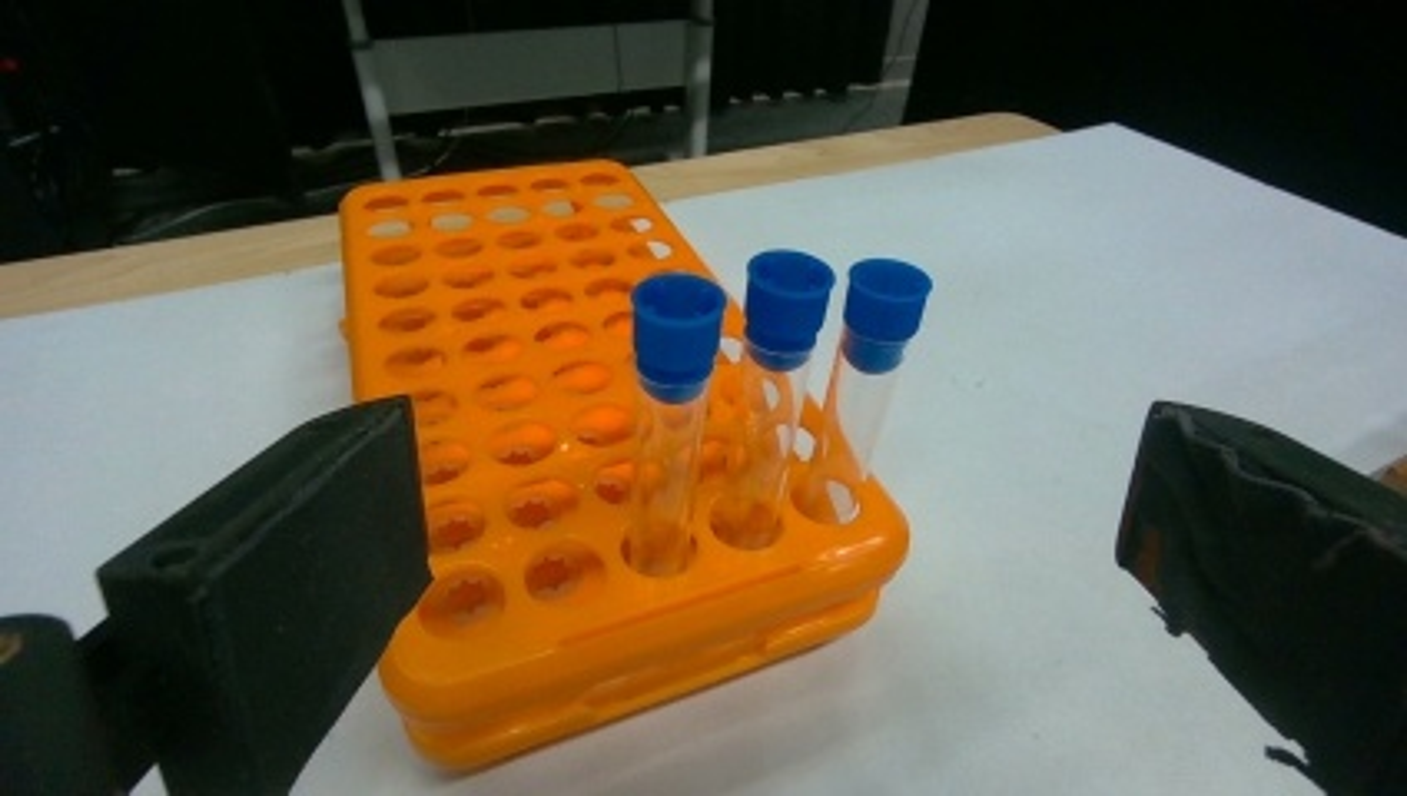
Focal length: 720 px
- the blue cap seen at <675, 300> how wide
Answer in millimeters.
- 14 millimeters
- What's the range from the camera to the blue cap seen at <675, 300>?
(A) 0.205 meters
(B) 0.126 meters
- (B) 0.126 meters
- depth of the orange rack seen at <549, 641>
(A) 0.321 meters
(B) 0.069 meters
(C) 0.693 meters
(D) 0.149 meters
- (D) 0.149 meters
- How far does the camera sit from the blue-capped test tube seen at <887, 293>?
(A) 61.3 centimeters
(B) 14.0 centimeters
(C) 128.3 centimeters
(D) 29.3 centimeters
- (B) 14.0 centimeters
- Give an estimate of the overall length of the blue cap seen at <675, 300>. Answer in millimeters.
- 23 millimeters
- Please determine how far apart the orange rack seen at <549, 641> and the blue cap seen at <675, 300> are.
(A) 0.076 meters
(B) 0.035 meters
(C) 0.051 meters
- (A) 0.076 meters
